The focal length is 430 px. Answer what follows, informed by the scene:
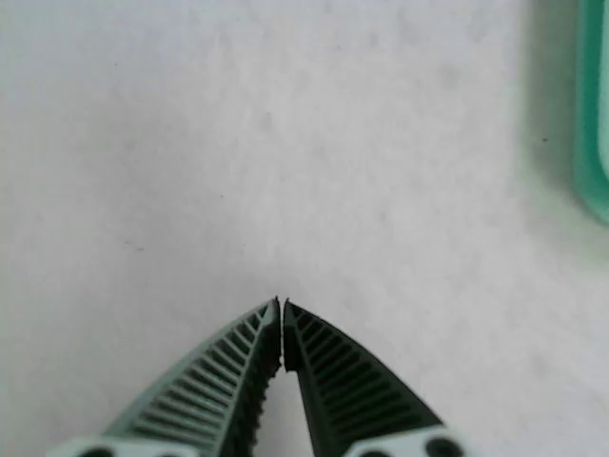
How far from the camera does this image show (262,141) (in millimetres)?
181

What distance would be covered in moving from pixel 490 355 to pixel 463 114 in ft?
0.297

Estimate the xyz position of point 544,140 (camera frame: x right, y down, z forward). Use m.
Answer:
(0.089, -0.033, 0.162)

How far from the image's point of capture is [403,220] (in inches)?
6.54

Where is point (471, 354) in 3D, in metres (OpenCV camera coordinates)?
(0.059, 0.044, 0.153)

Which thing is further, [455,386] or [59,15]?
[59,15]

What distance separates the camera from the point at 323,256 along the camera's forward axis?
169mm

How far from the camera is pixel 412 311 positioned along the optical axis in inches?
6.31

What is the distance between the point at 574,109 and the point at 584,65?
0.051 feet

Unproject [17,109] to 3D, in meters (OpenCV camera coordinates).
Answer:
(-0.136, -0.057, 0.203)

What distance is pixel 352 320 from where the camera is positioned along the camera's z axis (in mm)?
163

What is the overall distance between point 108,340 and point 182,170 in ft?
0.251

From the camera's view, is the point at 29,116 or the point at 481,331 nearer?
the point at 481,331

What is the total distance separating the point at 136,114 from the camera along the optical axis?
0.192 metres

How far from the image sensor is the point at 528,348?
0.497ft

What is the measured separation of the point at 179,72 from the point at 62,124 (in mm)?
60

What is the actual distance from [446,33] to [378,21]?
1.11 inches

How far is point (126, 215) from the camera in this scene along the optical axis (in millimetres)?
186

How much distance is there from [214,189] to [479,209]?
106 millimetres

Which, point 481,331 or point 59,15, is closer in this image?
point 481,331

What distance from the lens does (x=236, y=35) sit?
19.0cm
